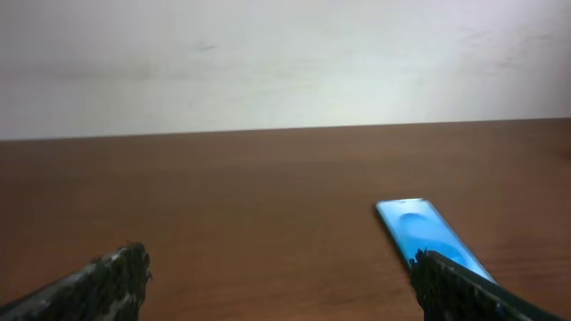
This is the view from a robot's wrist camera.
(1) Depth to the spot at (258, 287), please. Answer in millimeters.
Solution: 285 mm, roughly.
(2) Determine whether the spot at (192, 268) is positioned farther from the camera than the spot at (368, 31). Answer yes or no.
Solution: No
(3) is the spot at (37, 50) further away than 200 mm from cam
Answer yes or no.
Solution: Yes
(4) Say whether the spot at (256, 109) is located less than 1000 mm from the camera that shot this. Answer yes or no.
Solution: Yes
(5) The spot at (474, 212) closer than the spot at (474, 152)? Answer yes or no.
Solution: Yes
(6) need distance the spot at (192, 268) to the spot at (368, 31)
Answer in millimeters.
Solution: Straight line: 518 mm.
